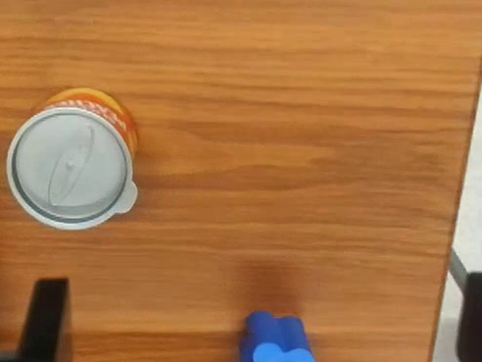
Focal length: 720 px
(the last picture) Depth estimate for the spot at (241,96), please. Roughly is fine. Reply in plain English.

42 centimeters or so.

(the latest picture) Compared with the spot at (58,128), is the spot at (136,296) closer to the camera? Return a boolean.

False

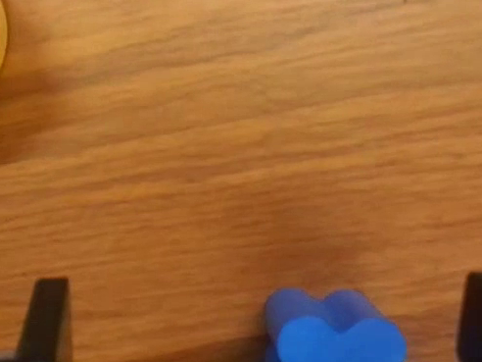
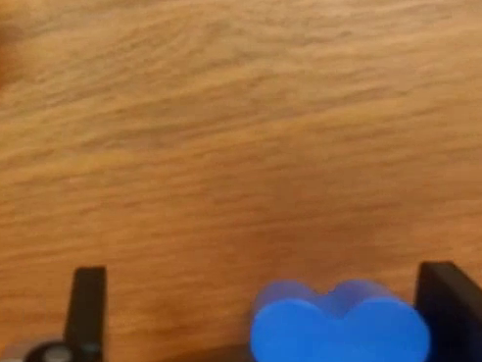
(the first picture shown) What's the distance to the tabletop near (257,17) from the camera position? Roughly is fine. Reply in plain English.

Its depth is about 40 centimeters.

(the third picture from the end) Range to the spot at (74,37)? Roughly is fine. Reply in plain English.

I'd say 40 centimeters.

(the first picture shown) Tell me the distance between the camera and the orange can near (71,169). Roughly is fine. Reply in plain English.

The depth is 37 centimeters.

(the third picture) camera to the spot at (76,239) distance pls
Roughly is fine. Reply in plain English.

The depth is 20 centimeters.

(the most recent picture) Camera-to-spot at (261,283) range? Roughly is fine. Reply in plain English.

Estimated at 20 centimeters.

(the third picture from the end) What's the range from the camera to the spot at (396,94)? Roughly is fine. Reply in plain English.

About 42 centimeters.

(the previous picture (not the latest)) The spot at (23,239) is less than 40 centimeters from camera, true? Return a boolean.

True

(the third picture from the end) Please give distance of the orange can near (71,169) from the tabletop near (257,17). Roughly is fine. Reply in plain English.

approx 13 centimeters

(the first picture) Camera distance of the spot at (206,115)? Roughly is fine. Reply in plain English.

Estimated at 42 centimeters.

